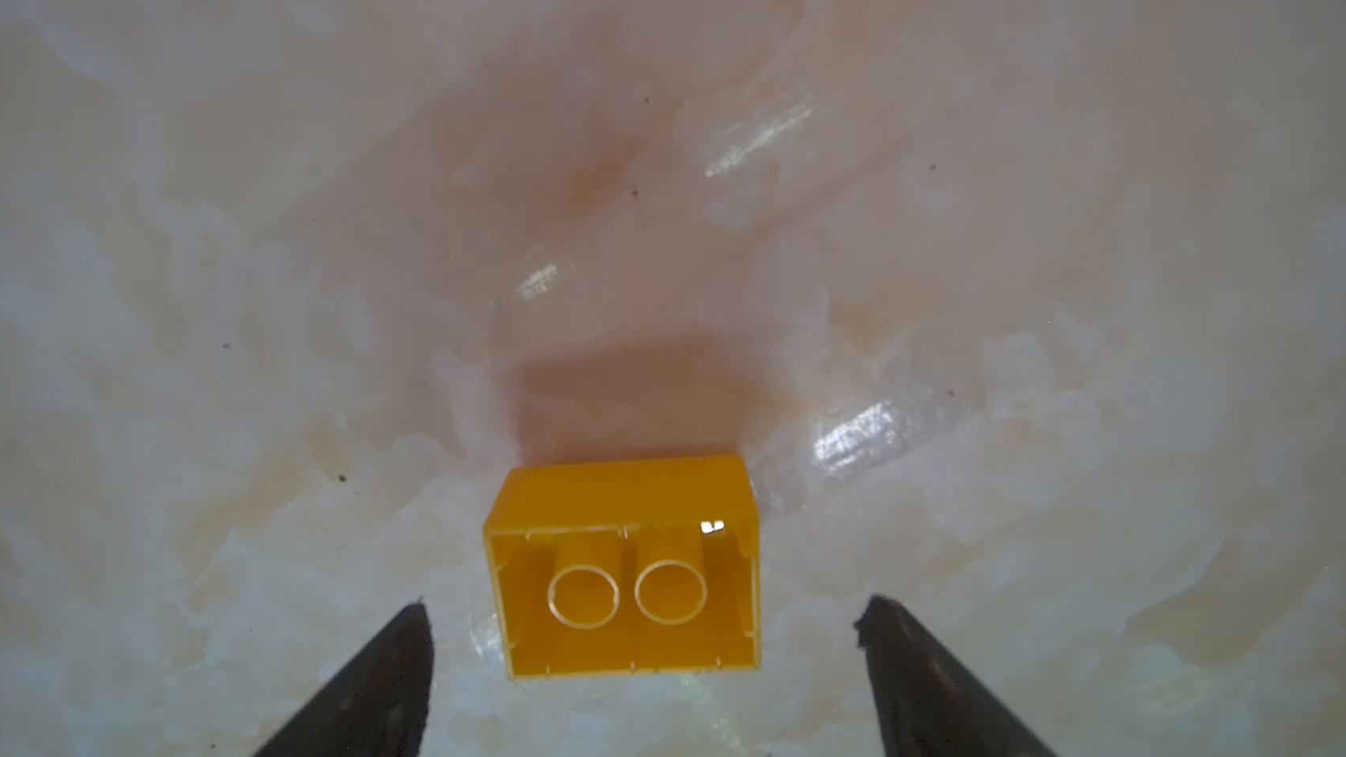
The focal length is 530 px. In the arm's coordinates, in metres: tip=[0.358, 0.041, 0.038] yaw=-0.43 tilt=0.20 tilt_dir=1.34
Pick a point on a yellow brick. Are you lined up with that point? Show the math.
Yellow brick: at (625, 566)
Spot straight below the gripper: (642, 604)
Gap right in the picture ≈ -0.003 m
Gap up in the picture ≈ 0.003 m
Picture right, in the arm's axes = (cos(yaw), sin(yaw)) = (cos(-0.43), sin(-0.43)) = (0.909, -0.417)
Picture up, in the arm's axes = (-sin(yaw), cos(yaw)) = (0.417, 0.909)
Move = gap right * picture right + gap up * picture up = -0.003 * (0.909, -0.417) + 0.003 * (0.417, 0.909) = (-0.001, 0.004) m
Target = tip + move = (0.358, 0.041) + (-0.001, 0.004) = (0.357, 0.045) m
Length of the move = sqrt((-0.001)^2 + 0.004^2) = 0.004 m
Lined up (within 0.02 m)? 0.004 < 0.02, so yes
